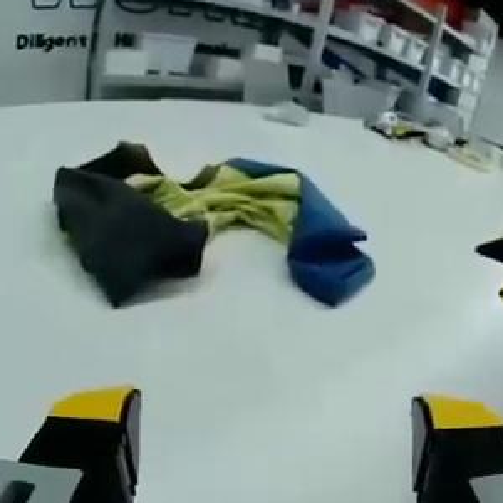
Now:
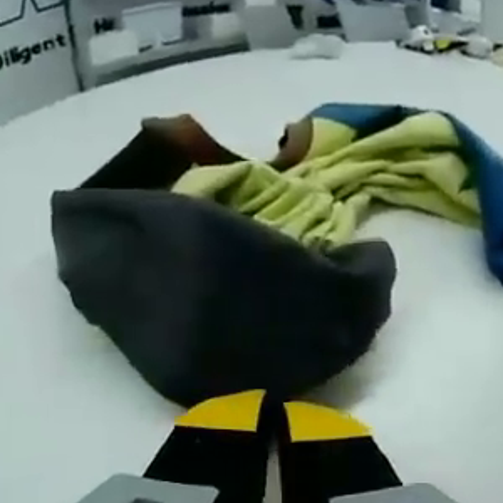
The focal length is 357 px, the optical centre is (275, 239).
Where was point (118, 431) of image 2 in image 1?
[56, 281]
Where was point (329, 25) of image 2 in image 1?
[324, 94]
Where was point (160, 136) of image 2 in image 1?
[126, 153]
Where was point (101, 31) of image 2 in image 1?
[120, 44]
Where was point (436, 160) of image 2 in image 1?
[282, 203]
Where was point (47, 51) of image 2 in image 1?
[68, 46]
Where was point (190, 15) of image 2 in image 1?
[202, 52]
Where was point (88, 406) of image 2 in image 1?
[45, 269]
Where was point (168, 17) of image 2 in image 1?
[181, 49]
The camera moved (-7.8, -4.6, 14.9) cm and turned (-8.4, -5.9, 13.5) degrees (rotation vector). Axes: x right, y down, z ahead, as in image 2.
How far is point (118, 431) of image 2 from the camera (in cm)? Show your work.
In image 1: (56, 281)
Lens distortion: too large to triangulate
Estimated depth ~ 12.2 cm
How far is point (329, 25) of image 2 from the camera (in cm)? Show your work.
In image 1: (324, 94)
Lens distortion: too large to triangulate
Estimated depth ~ 236.2 cm
